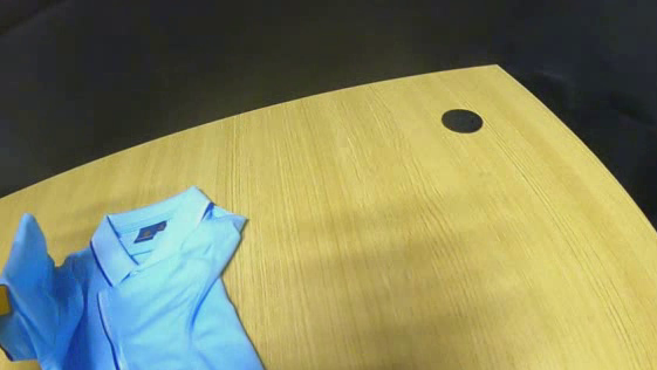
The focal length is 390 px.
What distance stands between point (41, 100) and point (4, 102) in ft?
0.223

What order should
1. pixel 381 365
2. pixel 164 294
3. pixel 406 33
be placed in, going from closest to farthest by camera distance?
pixel 381 365, pixel 164 294, pixel 406 33

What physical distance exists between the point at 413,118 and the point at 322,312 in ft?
1.028

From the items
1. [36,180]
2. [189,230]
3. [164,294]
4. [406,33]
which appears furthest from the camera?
[36,180]

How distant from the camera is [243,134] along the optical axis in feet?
1.771

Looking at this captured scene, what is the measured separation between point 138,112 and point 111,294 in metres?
0.308

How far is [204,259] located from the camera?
13.75 inches

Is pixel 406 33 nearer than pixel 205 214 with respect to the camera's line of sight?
No

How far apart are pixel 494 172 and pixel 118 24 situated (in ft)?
1.561

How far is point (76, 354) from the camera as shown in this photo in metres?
0.285

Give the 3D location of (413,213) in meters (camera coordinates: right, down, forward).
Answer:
(0.085, 0.031, 0.365)

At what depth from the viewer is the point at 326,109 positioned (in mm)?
542

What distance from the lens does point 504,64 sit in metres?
0.546

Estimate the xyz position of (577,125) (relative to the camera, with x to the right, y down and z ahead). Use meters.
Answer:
(0.427, -0.126, 0.536)

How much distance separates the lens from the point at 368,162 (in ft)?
1.431

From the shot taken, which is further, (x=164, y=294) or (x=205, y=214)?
(x=205, y=214)

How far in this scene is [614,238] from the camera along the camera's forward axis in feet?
0.949

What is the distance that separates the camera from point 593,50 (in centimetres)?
44.7

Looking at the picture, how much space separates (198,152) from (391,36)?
331mm

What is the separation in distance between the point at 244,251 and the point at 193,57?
0.287 metres

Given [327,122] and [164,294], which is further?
[327,122]

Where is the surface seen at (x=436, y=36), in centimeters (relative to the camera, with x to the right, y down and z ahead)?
(15.3, -23.9, 47.9)

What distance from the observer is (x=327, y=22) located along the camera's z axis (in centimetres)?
43.0
